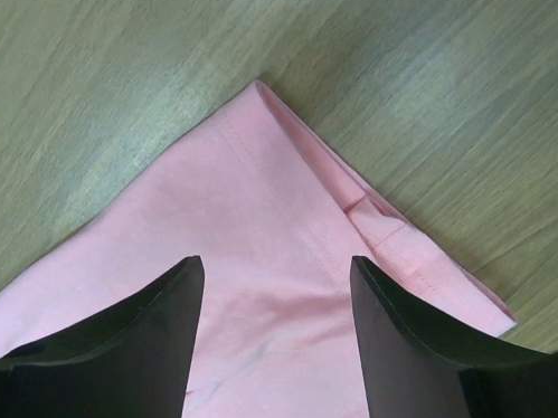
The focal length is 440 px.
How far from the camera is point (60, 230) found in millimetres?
244

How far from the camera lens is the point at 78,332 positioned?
87 millimetres

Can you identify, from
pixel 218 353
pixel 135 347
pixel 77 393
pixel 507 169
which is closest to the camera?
pixel 77 393

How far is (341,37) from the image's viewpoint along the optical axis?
196mm

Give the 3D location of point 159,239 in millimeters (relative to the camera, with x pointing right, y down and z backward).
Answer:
(-65, 17, -242)

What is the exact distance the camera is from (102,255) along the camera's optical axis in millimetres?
248

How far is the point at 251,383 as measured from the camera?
28.3cm

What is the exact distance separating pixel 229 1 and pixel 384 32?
0.070m

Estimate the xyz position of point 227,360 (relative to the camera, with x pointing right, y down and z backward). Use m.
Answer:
(-0.032, 0.095, -0.276)

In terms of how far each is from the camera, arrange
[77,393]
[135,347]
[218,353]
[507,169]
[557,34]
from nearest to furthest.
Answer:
[77,393]
[135,347]
[557,34]
[507,169]
[218,353]

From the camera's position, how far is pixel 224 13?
19.5 cm

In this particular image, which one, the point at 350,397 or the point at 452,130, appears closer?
the point at 452,130

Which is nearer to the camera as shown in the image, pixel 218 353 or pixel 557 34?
pixel 557 34

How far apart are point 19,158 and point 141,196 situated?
2.54 inches

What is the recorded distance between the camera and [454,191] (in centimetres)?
22.3

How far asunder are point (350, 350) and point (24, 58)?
0.235 meters

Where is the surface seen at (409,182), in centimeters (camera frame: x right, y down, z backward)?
(6.7, -1.3, -22.2)

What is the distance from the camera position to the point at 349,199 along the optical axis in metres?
0.226

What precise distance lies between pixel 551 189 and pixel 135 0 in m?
0.221

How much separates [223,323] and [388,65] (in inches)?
6.73

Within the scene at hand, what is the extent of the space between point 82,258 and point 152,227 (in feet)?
0.156

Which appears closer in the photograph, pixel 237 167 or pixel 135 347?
pixel 135 347

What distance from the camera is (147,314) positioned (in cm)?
9.6
